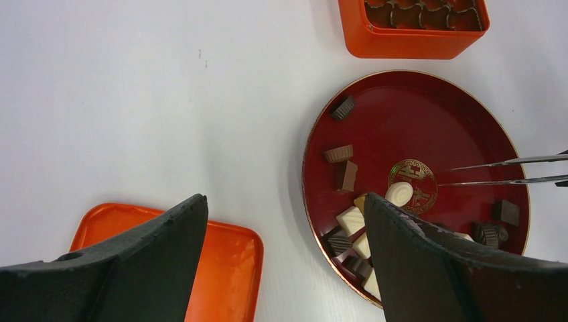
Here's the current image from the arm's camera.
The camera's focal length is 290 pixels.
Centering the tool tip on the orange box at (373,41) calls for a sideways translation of 113 millimetres to the right.
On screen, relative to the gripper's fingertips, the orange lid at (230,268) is lower.
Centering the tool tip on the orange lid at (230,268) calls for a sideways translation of 60 millimetres to the left.
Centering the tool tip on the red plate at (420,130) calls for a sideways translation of 183 millimetres to the right.
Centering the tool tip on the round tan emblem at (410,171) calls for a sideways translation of 160 millimetres to the right.
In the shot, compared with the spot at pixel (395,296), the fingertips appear higher.
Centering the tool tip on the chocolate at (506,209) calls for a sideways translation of 281 millimetres to the right.
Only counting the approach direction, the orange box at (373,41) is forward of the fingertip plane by 273 millimetres.
